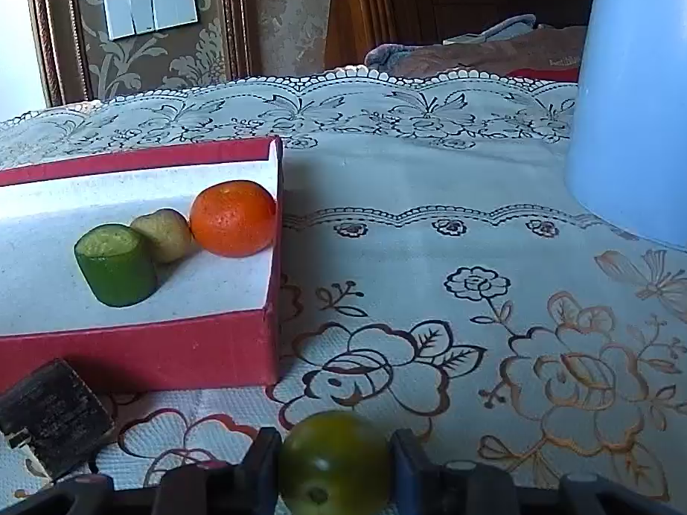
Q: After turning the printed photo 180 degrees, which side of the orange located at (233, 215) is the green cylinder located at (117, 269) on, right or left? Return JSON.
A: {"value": "right"}
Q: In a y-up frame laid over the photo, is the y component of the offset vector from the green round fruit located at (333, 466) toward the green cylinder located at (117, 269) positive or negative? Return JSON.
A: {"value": "positive"}
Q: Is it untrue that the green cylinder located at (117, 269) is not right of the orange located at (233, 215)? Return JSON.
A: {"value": "no"}
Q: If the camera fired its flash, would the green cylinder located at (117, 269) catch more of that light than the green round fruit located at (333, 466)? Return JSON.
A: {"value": "no"}
